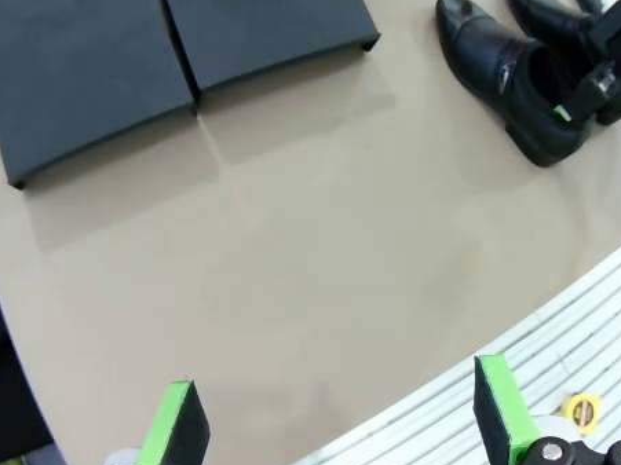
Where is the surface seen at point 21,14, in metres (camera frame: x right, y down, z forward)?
(-0.324, -0.242, 0.455)

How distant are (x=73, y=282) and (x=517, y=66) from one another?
54.2cm

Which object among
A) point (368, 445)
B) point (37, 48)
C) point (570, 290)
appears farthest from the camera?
point (570, 290)

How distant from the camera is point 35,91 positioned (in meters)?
0.46

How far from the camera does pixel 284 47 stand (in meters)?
0.51

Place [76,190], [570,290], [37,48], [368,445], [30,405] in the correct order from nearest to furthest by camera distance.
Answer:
[37,48] → [76,190] → [368,445] → [570,290] → [30,405]

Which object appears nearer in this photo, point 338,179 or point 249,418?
point 249,418

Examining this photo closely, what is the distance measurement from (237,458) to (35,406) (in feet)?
2.28

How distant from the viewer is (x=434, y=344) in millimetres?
502

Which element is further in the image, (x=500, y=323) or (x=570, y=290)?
(x=570, y=290)

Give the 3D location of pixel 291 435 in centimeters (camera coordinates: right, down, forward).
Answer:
(-2.0, 19.9, 46.3)

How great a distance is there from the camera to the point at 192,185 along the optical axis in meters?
0.53

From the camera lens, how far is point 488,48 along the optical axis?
54.6 centimetres

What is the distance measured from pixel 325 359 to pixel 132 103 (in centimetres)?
32.4

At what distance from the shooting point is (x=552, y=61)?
519 mm

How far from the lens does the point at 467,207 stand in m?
0.55

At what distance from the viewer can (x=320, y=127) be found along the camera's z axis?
56.2 centimetres

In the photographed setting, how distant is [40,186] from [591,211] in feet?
2.18

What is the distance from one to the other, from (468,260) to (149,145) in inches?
14.90

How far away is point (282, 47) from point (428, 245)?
267mm

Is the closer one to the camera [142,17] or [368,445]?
[142,17]

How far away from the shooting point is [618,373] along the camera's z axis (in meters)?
0.65

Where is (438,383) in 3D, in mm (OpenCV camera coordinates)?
(169, 200, 628)
